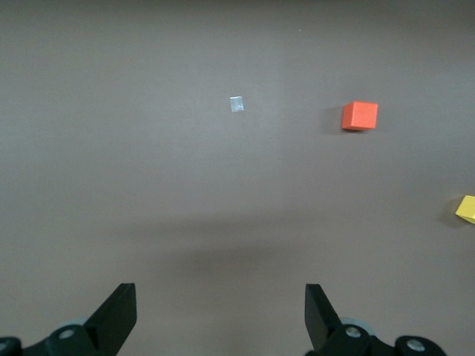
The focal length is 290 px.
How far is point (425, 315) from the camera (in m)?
0.659
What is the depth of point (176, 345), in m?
0.632
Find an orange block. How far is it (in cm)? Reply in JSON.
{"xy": [360, 114], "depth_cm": 55.7}
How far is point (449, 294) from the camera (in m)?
0.657
